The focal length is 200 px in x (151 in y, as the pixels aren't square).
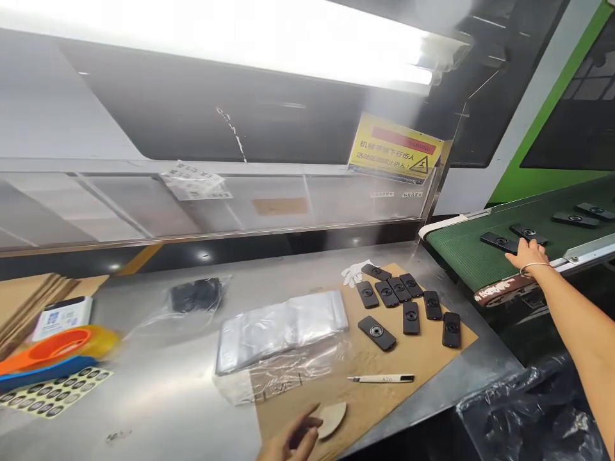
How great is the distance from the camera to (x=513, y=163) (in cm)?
58.6

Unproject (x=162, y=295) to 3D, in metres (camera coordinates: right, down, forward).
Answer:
(-0.402, 0.268, 0.889)

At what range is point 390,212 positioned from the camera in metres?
0.77

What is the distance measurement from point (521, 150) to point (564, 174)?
293 millimetres

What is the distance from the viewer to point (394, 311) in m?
0.61

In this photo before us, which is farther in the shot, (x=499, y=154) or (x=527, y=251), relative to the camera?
(x=499, y=154)

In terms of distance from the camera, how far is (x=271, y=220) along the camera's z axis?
842 millimetres

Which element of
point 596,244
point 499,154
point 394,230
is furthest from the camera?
point 394,230

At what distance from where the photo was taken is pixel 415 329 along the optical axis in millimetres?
534

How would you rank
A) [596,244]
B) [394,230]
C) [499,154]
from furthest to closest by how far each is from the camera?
[394,230]
[499,154]
[596,244]

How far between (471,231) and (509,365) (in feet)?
1.69

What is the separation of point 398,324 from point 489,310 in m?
0.53

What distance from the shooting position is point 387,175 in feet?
2.10

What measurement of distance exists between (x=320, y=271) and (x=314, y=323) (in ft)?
0.83

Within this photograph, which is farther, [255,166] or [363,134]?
[255,166]

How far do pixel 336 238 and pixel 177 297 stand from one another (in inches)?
35.26

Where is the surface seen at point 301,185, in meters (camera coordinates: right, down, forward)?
(-0.014, -0.182, 0.693)

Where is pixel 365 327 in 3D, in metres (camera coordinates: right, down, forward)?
(0.157, 0.374, 0.581)

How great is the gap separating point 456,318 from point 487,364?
0.518 feet

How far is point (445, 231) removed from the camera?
58.4 centimetres

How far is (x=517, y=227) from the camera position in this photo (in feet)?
1.49

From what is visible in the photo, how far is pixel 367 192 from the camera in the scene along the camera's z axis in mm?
702
